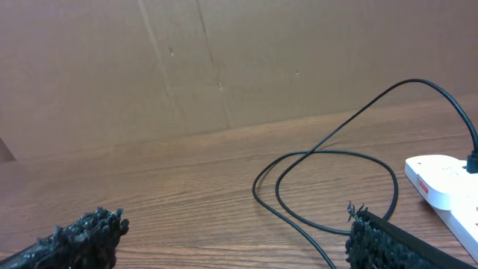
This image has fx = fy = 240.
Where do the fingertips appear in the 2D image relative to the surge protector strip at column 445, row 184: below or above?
Below.

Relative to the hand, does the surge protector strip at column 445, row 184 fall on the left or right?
Right.

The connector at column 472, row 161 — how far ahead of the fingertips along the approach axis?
14.4cm.

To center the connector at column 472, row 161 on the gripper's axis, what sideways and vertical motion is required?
24.2cm to the right, then 5.8cm down.

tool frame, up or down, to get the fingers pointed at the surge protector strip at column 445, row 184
Down.

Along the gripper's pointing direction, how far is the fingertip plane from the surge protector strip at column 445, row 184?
13.9cm.

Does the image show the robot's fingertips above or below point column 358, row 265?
Above.

